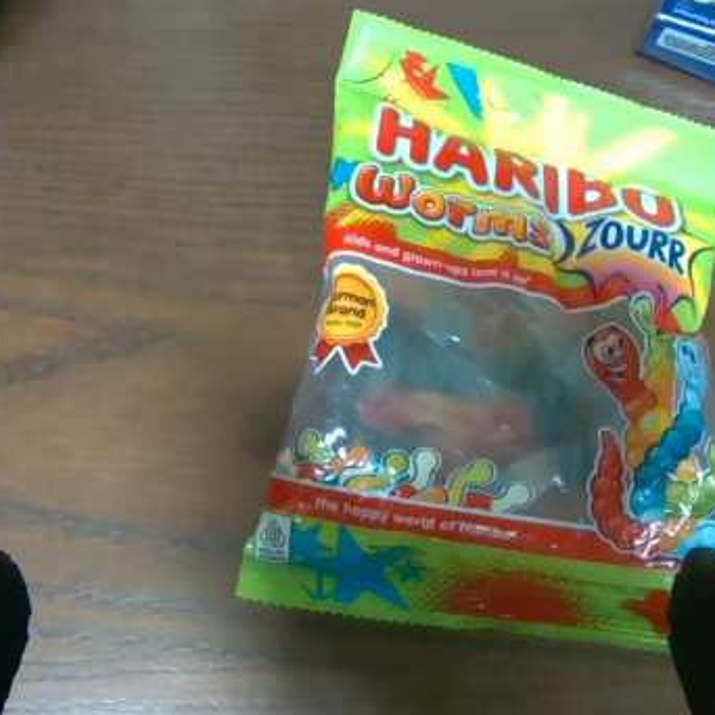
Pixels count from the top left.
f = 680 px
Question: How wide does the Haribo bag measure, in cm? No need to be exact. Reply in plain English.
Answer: The width of the Haribo bag is 11 centimetres.

